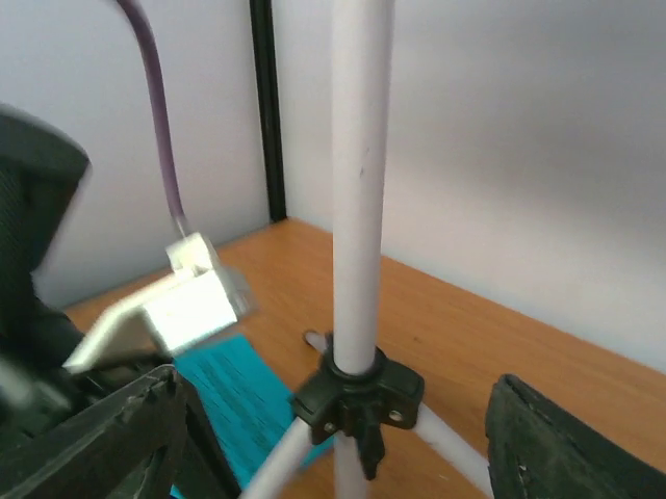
Operator: Say whether the hub at pixel [359, 400] is less than 6 inches from the pincer tips. Write 1 for yes and 0 for no.
Robot: 1
Operator: Guess how far the pole at pixel [359, 156] is from the lens. I need it in inches.
Robot: about 5.4 inches
Operator: The pole at pixel [359, 156] — how much sideways and how much up or down to line up? I need it in inches.
Robot: right: 0.3 inches and up: 1.5 inches
